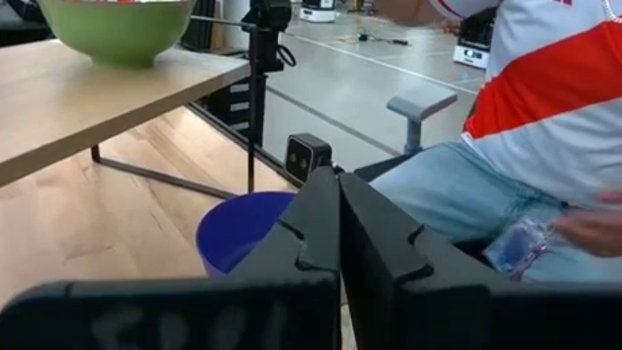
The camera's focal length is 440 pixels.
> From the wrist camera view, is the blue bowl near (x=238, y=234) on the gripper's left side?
yes
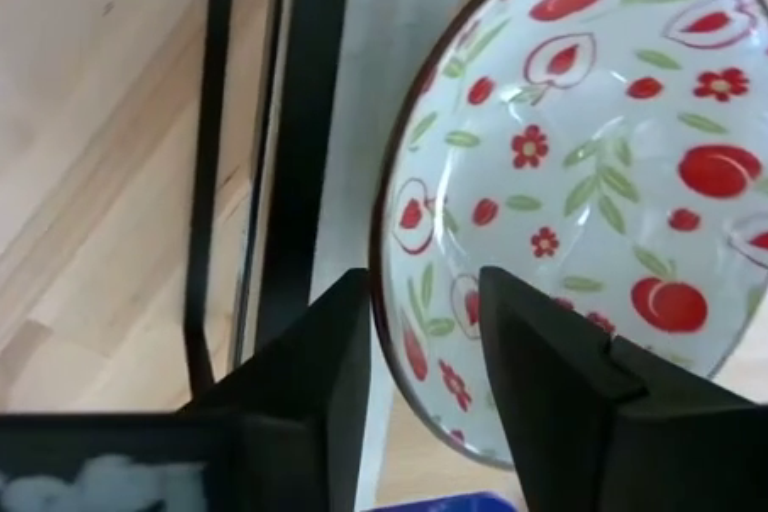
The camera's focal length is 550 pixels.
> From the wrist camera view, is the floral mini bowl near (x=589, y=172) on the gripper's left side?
no
